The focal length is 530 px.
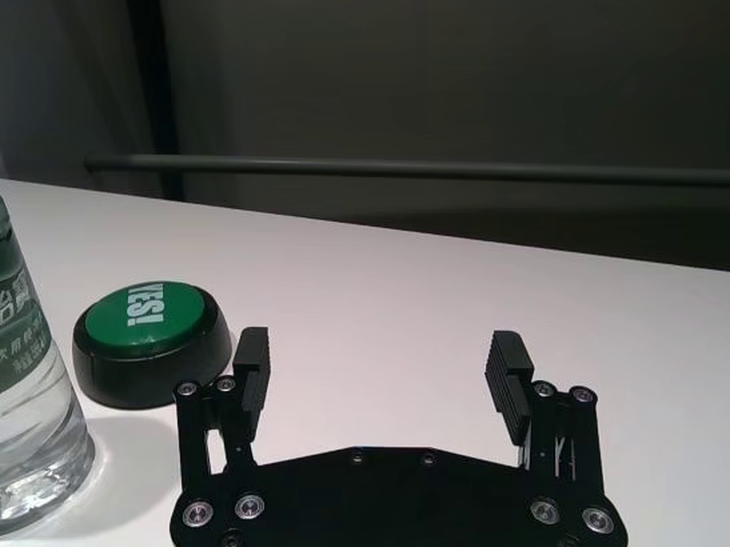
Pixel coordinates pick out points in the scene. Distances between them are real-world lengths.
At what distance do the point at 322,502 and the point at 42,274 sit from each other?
1.274 feet

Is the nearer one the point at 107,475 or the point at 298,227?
the point at 107,475

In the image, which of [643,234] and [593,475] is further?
[643,234]

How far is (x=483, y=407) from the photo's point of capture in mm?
296

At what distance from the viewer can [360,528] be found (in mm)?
105

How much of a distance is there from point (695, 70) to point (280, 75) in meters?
0.609

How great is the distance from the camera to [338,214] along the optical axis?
3.147 feet

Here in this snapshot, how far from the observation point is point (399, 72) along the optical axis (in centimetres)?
81.6

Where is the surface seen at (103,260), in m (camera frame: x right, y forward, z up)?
(-0.216, 0.424, 0.010)

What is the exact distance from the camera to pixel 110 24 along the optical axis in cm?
79.4

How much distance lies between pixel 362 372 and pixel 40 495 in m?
0.177

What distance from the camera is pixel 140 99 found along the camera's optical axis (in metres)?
0.899

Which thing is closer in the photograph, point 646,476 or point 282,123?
point 646,476

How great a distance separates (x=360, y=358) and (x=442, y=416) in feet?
0.213

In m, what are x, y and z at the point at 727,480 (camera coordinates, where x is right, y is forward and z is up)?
(0.176, 0.259, -0.101)

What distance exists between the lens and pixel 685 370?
12.85 inches

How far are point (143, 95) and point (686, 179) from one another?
84.2 cm

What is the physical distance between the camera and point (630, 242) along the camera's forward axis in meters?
0.896

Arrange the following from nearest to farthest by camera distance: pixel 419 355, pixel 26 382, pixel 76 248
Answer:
pixel 26 382 < pixel 419 355 < pixel 76 248

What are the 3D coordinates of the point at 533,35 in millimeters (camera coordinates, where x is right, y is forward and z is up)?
(241, 763, 342)

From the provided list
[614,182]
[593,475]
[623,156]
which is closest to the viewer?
[593,475]

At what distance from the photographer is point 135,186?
90.8cm

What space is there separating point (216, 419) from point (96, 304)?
19.6 centimetres
